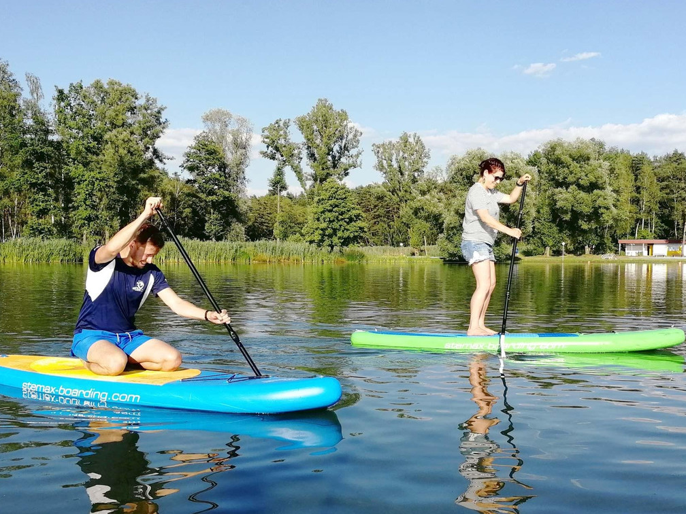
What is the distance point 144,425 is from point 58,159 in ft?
171

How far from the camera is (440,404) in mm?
5912

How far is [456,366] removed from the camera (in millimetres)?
7840

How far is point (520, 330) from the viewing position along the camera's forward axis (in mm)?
11295

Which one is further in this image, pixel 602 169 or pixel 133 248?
pixel 602 169

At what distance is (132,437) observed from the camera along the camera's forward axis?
16.2 feet

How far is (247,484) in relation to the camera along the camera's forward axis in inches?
155

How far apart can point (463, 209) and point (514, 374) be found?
44098 millimetres

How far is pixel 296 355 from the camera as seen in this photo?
27.8 ft

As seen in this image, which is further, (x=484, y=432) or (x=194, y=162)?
(x=194, y=162)

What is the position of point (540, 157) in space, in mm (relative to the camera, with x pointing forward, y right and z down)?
(68771, 20463, -10358)

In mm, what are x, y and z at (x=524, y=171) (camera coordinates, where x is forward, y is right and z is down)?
(50119, 13732, -6468)

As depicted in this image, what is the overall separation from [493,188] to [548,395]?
12.3ft

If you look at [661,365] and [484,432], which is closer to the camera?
[484,432]

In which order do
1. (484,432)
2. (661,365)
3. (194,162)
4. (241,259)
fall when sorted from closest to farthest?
(484,432) < (661,365) < (241,259) < (194,162)

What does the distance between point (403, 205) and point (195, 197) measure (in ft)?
82.4

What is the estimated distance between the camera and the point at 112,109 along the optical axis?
2103 inches

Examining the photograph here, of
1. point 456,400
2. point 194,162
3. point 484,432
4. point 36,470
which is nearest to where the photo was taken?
point 36,470

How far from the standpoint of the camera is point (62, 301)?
15.4m

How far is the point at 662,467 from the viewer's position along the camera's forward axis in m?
4.30

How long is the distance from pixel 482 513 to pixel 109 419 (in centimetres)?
337

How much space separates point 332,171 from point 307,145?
4.04 metres

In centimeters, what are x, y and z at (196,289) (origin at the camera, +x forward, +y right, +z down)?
(2010, -448, 101)
